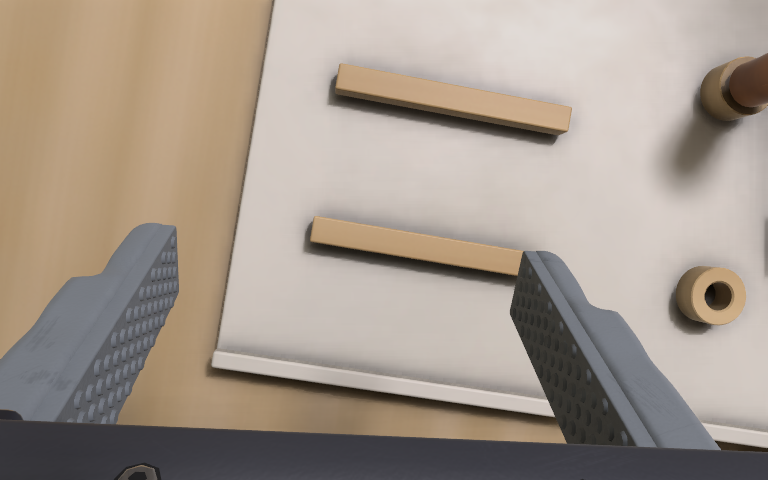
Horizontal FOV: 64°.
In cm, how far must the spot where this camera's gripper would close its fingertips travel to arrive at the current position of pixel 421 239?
12.2

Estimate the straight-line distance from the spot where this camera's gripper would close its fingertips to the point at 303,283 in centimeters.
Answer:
13.0

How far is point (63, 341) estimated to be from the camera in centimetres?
10.6

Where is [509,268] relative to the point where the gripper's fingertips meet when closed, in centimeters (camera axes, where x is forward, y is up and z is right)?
(12.2, -0.5, 6.7)

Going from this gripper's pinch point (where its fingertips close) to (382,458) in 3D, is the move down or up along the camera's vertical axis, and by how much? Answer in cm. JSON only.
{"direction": "down", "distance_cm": 1.8}

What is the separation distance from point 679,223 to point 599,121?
2.54 inches

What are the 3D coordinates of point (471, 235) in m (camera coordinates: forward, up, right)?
(0.296, 0.002, 0.042)

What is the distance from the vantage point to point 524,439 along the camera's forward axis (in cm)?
30.8

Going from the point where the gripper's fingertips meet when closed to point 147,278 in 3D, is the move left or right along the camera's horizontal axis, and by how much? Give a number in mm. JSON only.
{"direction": "left", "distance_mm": 42}

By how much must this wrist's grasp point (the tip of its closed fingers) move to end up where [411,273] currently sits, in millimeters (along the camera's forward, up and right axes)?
(131, -8, 22)

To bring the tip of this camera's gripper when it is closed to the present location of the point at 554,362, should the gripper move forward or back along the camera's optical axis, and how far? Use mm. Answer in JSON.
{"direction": "back", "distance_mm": 28}

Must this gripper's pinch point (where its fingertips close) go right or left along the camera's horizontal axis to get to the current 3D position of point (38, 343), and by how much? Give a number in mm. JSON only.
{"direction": "left", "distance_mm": 50}

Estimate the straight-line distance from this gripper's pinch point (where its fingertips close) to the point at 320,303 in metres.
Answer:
0.131

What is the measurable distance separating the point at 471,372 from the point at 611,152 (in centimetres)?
12.7

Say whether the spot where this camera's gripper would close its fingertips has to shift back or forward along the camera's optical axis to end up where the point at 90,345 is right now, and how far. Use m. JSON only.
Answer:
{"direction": "back", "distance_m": 0.056}

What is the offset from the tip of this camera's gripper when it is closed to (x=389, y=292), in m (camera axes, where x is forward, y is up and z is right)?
(0.130, -0.017, 0.011)

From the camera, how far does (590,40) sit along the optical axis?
299 mm

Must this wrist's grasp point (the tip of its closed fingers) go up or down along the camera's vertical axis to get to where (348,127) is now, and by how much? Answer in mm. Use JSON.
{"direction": "up", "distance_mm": 61}

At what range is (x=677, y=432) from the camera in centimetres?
10.1
